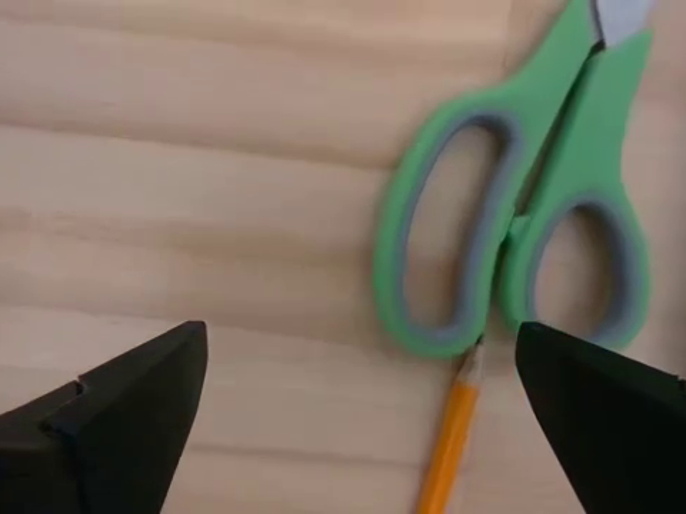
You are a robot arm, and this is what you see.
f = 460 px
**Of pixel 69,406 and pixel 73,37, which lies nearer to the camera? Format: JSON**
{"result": "pixel 69,406"}

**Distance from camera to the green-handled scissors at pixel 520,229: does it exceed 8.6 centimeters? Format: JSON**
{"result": true}

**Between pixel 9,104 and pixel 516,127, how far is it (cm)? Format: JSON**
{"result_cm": 14.0}

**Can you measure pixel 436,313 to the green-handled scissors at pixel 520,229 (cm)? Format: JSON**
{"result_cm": 3.2}

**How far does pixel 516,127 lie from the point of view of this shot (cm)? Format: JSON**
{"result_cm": 12.4}

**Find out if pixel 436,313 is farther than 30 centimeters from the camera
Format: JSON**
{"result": false}

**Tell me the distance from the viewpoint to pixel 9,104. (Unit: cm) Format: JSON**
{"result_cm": 12.6}

